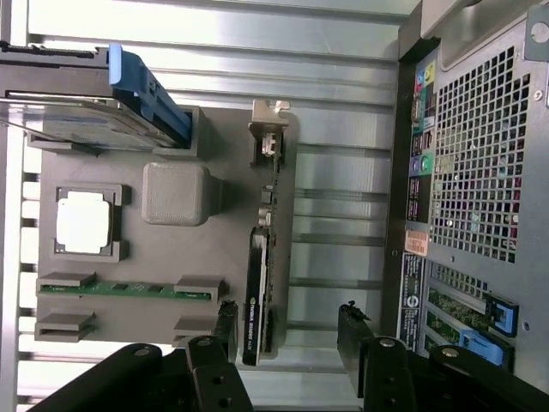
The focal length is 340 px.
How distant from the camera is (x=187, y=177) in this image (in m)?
0.153

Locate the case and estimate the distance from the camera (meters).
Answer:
(480, 172), 0.196 meters

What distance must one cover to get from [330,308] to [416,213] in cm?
11.4

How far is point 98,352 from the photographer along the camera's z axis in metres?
0.302

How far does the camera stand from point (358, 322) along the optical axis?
128 millimetres

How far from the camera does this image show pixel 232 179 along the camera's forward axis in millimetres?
294

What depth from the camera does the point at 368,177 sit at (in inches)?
11.95

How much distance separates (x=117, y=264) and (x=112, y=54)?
0.208 meters

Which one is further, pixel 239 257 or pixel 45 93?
pixel 239 257

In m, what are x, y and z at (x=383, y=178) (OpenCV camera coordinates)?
(0.099, -0.029, 0.304)

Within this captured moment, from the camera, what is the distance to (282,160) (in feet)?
0.832

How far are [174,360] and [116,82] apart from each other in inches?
4.13

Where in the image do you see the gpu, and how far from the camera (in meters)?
[256,292], 0.222 meters

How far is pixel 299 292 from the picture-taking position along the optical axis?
0.306m

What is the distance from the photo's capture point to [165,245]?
0.963ft

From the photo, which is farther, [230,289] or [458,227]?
[230,289]

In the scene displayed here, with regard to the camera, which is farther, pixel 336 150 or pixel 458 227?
pixel 336 150

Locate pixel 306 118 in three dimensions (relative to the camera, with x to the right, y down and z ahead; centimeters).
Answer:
(2.9, -8.2, 30.0)

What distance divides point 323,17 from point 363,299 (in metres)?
0.255
